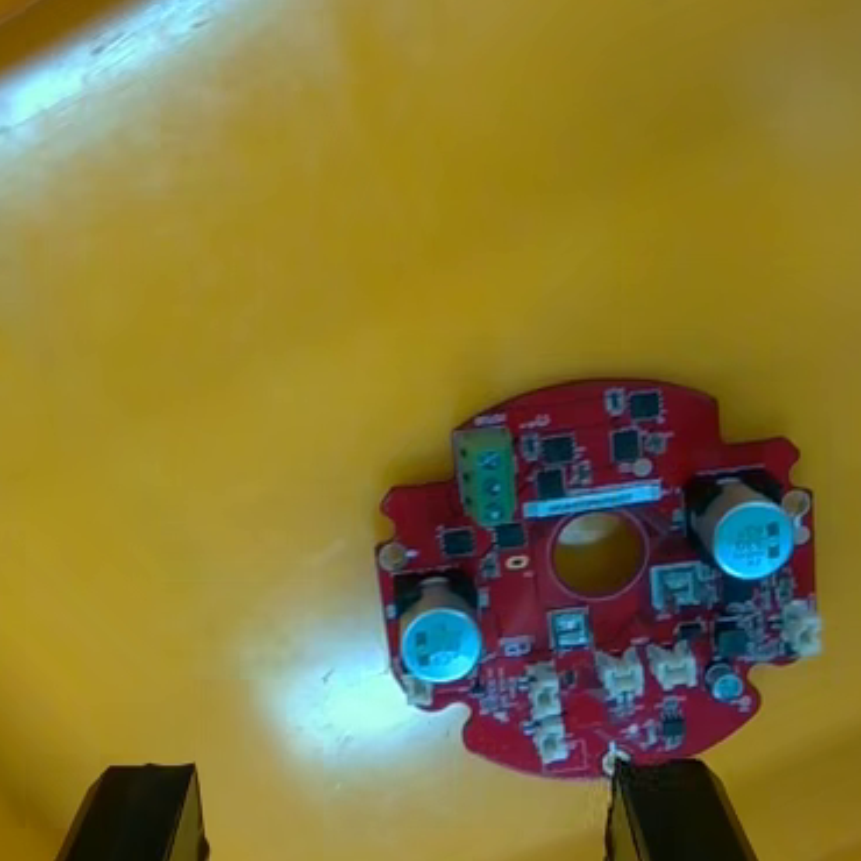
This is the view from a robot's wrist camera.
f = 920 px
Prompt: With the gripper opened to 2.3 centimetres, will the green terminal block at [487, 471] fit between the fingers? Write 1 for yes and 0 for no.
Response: 1

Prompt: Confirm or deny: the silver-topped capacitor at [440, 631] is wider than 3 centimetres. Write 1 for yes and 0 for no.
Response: 0

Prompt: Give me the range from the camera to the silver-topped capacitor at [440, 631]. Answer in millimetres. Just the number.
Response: 176

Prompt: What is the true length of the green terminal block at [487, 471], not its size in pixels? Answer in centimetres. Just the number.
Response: 2.1

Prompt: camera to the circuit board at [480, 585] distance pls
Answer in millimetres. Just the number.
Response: 191

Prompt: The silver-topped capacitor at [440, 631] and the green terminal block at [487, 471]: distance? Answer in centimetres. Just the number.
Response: 3.2

